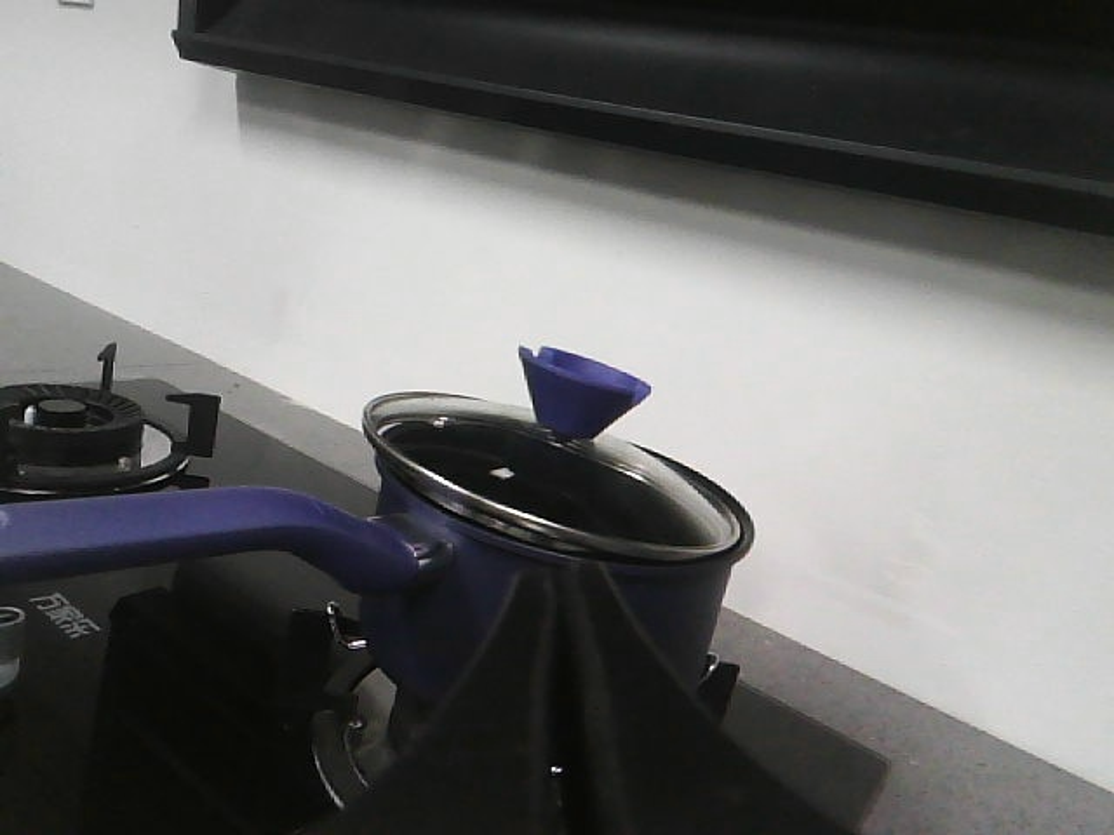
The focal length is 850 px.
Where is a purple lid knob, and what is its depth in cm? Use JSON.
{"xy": [578, 392], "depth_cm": 37.2}
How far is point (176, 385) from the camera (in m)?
0.868
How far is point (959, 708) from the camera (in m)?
0.566
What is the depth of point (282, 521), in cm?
26.7
